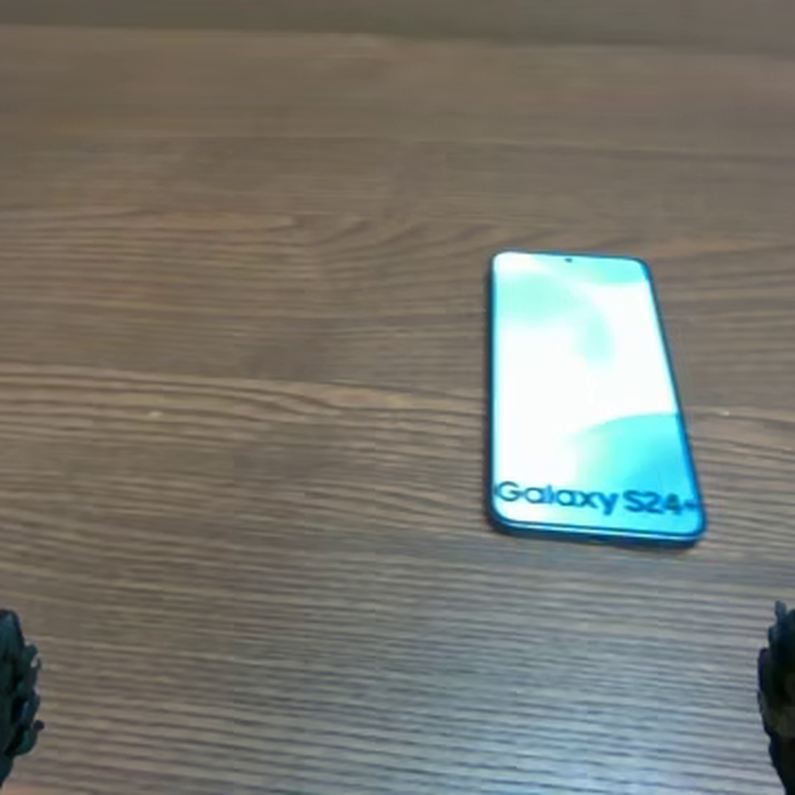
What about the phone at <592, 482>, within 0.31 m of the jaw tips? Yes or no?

Yes.

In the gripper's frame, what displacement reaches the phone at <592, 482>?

0.078 m to the right; 0.068 m down; 0.148 m forward.

